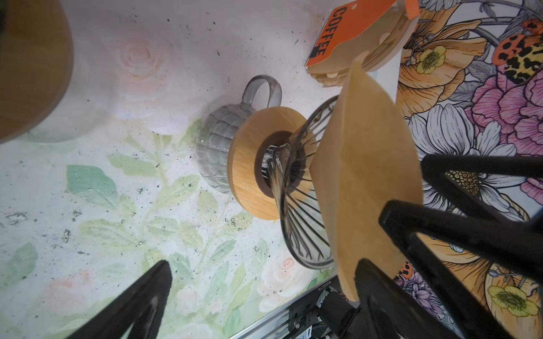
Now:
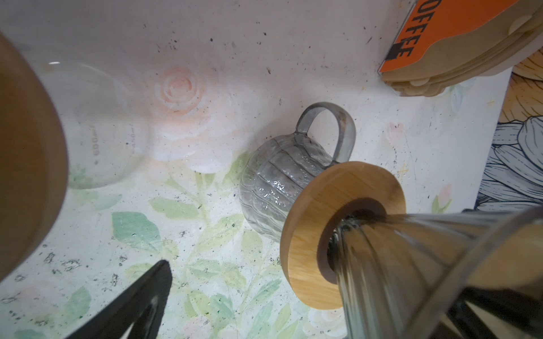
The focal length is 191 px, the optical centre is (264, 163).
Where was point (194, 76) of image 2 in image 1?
[153, 48]
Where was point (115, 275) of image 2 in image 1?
[67, 231]
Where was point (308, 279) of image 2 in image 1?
[248, 189]
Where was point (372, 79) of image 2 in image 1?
[301, 71]
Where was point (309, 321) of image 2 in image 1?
[263, 282]
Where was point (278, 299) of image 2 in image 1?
[234, 259]
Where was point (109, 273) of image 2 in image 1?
[60, 228]
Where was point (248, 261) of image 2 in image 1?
[204, 221]
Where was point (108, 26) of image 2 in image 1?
out of view
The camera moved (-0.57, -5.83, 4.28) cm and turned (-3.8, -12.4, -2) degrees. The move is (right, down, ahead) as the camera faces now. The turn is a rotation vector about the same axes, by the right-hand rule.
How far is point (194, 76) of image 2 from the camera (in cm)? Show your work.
In image 1: (153, 48)
Lens distortion: small, but non-square pixels can throw off triangulation
Depth by eye ≈ 17.1 cm
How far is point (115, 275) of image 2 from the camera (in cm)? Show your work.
In image 1: (67, 231)
Lens distortion: small, but non-square pixels can throw off triangulation
Depth by eye ≈ 18.2 cm
